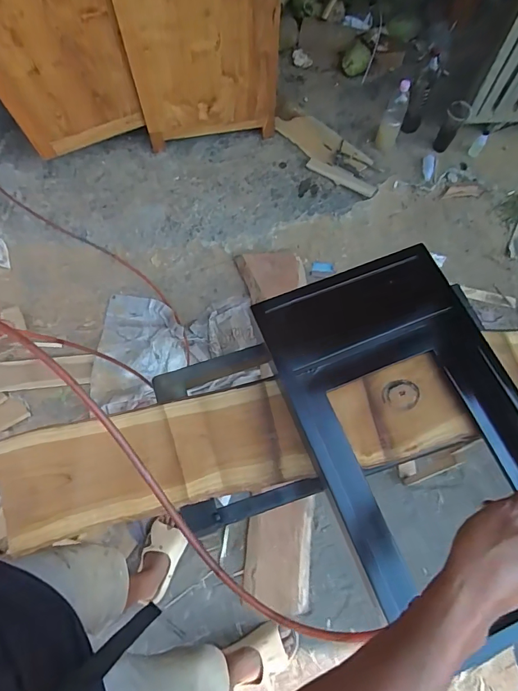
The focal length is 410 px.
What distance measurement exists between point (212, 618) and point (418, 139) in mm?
1819

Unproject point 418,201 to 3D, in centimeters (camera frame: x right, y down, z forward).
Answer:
(60.0, -54.3, 155.7)

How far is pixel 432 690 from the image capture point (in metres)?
0.28

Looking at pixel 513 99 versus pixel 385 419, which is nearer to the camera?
pixel 385 419

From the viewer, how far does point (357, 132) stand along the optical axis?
1.61 meters

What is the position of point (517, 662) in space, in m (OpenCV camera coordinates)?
(0.708, 0.866, 1.130)

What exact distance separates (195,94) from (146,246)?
0.53 m

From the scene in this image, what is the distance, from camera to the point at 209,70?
4.328 ft

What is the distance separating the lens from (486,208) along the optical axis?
5.122ft

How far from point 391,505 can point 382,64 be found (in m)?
1.70

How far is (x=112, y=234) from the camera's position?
1.49 meters

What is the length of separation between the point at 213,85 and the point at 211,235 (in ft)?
1.57

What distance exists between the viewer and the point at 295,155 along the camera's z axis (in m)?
1.57

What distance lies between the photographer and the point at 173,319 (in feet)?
4.75

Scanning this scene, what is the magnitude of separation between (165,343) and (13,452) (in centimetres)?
86.4

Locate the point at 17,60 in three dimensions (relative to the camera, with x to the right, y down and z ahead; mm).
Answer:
(-688, -810, 1175)

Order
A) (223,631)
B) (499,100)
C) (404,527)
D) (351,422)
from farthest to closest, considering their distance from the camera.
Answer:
(499,100)
(404,527)
(223,631)
(351,422)

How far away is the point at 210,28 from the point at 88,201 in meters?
0.69

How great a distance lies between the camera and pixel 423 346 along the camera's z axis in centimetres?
64.0

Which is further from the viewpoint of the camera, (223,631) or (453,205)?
(453,205)

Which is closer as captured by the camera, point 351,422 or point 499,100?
point 351,422

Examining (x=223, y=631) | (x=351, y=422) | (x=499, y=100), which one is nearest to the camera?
(x=351, y=422)

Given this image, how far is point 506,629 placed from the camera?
474 millimetres
